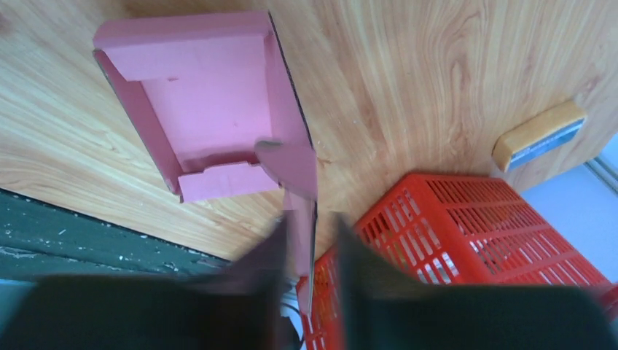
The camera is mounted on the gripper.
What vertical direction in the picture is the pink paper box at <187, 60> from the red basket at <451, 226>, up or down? up
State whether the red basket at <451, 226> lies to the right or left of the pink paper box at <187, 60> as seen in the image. right
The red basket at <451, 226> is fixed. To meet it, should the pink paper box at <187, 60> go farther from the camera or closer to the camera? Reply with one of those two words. farther
